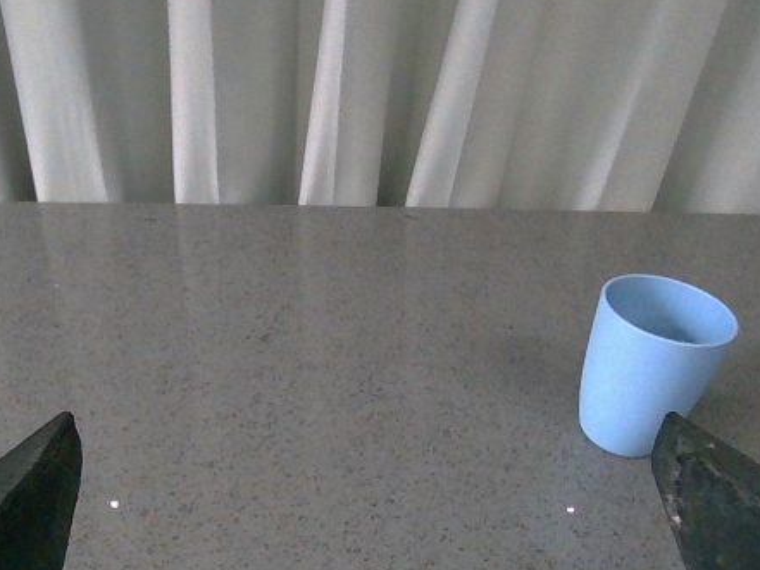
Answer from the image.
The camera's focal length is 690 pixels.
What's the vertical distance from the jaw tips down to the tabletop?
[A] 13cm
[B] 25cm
B
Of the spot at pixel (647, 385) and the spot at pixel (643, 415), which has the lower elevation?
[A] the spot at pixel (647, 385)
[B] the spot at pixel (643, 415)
B
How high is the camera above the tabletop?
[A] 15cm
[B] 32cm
B
